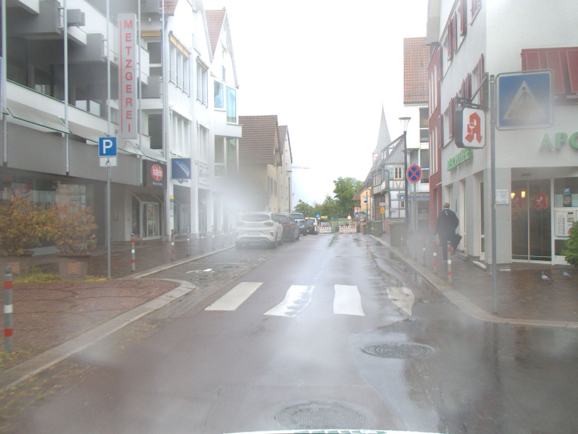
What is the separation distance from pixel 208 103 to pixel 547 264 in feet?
89.3

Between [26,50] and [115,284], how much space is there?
286 inches

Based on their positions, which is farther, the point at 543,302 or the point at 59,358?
the point at 543,302

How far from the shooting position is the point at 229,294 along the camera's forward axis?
1096 cm

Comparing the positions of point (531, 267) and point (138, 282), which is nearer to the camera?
point (138, 282)

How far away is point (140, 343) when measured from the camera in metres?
6.89

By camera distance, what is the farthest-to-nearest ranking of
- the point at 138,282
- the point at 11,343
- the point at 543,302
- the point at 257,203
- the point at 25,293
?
the point at 257,203
the point at 138,282
the point at 25,293
the point at 543,302
the point at 11,343

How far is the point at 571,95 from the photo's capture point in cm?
1388

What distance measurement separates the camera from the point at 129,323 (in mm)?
8159

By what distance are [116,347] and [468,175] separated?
43.0 ft

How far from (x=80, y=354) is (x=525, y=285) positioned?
28.5 feet

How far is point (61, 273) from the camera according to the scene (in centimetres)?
1340

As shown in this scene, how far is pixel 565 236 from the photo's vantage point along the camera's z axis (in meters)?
14.3

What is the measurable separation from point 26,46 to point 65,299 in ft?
18.2

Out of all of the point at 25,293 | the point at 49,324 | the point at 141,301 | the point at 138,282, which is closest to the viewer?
the point at 49,324

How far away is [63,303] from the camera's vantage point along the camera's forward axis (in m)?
9.90

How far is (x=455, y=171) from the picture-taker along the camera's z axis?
2004cm

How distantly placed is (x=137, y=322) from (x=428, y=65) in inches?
220

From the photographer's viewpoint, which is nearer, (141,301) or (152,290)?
(141,301)

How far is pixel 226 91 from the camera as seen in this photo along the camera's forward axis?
39.4 m

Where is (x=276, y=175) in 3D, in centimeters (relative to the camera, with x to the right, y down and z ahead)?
(-131, -432, 6355)

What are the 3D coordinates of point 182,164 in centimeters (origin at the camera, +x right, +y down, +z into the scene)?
(-541, -258, 3005)

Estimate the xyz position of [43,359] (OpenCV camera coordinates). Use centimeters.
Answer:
(-255, 141, 616)
